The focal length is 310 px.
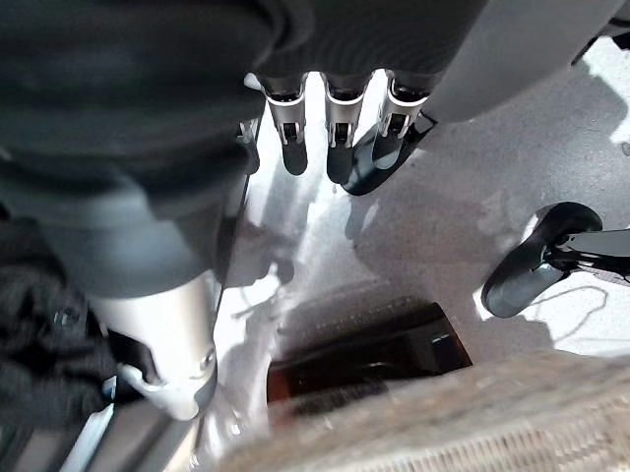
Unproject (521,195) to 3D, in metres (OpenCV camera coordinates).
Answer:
(0.357, -0.090, 0.503)

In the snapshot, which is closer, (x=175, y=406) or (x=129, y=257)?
(x=129, y=257)

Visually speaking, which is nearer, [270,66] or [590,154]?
[270,66]

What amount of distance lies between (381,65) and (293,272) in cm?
50.6

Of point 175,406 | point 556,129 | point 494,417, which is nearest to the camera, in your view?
point 175,406

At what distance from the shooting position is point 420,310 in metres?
0.553

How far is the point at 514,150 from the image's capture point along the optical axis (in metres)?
0.487

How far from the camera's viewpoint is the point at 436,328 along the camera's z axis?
0.492 metres

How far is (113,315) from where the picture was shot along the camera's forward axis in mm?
80

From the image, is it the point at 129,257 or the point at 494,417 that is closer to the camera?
the point at 129,257

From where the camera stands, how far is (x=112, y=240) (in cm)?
6.4

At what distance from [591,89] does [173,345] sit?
0.658m

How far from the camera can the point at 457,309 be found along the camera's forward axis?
558 millimetres

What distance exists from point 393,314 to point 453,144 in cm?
30.3

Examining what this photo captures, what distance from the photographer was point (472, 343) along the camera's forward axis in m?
0.572

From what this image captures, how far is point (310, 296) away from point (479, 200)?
32.7 centimetres

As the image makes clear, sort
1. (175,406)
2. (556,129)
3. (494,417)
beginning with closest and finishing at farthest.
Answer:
1. (175,406)
2. (494,417)
3. (556,129)

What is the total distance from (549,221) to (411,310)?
25.6 centimetres

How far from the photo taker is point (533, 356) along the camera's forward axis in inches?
7.96

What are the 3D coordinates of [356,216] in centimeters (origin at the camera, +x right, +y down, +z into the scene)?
(9.7, -5.9, 53.0)

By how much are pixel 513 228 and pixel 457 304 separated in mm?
156

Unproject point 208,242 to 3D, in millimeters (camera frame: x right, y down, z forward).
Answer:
(-22, -2, 75)

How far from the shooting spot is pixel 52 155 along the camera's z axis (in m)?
0.051
